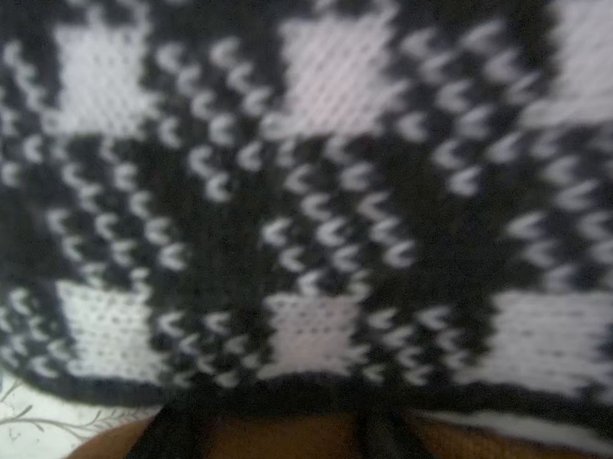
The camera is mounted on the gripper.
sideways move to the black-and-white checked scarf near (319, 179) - right: 0.7 cm
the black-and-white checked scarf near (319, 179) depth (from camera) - 5.7 cm
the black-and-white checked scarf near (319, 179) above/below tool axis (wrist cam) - up: 7.1 cm
